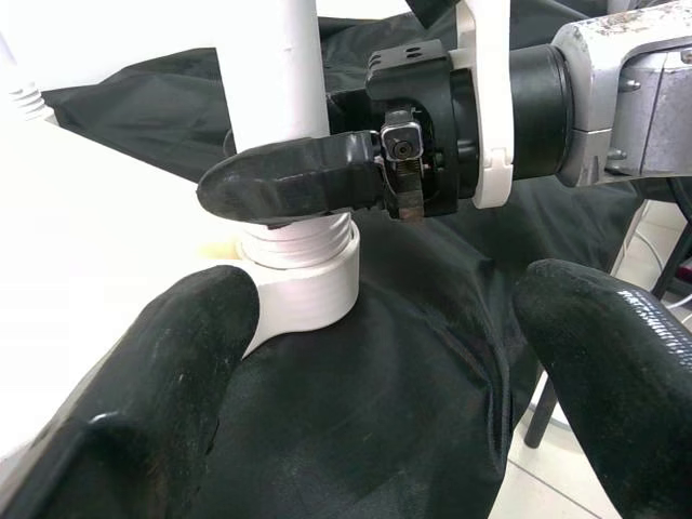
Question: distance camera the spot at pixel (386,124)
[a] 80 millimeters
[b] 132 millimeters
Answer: b

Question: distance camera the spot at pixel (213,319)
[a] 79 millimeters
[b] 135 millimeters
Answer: a

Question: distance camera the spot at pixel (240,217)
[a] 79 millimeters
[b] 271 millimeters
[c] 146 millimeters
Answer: c

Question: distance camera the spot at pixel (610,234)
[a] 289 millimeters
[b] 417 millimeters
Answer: a

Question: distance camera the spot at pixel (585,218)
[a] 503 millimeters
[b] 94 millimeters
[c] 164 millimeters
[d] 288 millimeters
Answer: d

